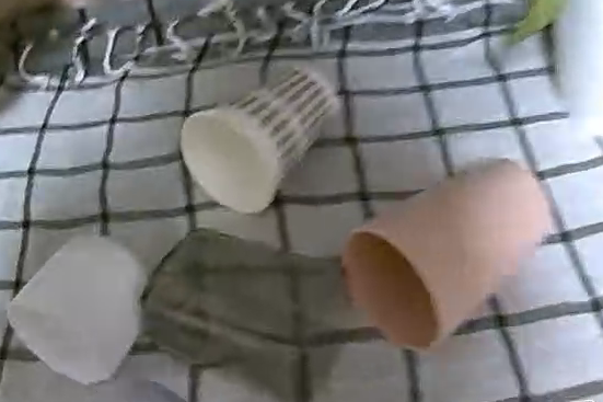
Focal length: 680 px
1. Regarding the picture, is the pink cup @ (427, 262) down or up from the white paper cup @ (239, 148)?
Down.
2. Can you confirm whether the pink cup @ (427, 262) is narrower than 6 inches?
Yes.
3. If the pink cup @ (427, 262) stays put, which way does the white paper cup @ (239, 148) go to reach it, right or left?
Right.
